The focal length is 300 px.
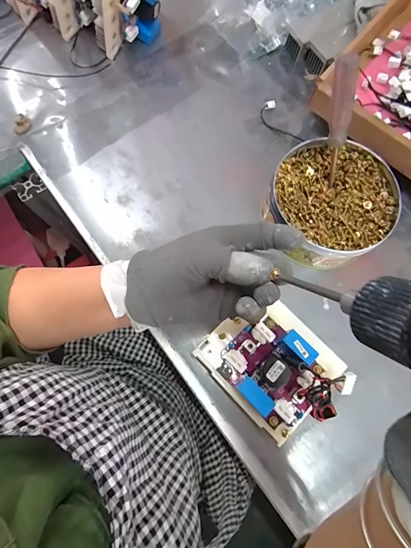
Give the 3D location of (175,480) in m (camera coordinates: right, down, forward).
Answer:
(-0.030, 0.202, 0.292)

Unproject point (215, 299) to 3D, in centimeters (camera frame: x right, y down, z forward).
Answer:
(0.9, 2.1, 24.7)

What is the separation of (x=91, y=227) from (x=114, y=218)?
3.1 centimetres

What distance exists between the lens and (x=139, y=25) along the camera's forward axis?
0.45 m

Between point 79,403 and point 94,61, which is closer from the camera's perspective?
point 79,403

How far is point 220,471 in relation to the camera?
0.45 metres

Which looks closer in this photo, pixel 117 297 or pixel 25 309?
pixel 117 297

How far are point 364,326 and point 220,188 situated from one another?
1.106ft

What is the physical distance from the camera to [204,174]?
1.373 feet

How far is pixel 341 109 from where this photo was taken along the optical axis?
30.2cm

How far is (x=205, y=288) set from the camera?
24.1 cm

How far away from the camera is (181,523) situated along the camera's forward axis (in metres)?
0.24

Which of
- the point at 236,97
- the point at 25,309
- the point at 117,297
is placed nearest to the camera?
the point at 117,297

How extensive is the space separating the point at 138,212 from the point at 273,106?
0.25 metres

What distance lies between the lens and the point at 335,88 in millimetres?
292

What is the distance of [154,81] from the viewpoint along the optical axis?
455mm

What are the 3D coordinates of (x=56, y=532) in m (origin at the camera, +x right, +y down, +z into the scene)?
(-0.089, 0.155, 0.178)

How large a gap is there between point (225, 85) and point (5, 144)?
33.1 cm

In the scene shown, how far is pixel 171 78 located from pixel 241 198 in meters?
0.22

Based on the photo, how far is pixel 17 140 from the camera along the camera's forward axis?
417 millimetres

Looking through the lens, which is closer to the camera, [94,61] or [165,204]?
[165,204]

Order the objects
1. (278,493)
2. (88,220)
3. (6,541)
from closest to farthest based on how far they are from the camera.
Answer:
(6,541) → (278,493) → (88,220)

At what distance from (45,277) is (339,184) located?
1.151 ft
